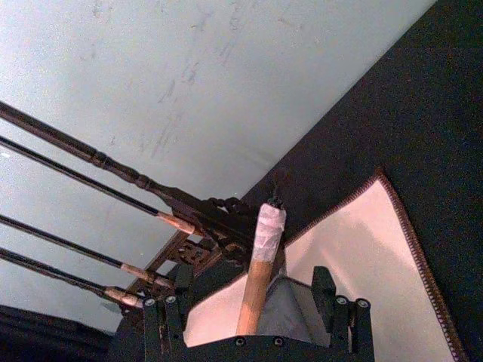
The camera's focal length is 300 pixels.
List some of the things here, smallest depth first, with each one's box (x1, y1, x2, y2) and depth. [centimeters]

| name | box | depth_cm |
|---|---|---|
| wooden stick | [236, 204, 286, 335] | 15.9 |
| gray fabric piece | [257, 275, 329, 345] | 19.8 |
| white cloth mat | [185, 177, 454, 362] | 22.7 |
| black thin rod | [0, 215, 123, 268] | 31.3 |
| black thin rod | [0, 247, 106, 296] | 37.5 |

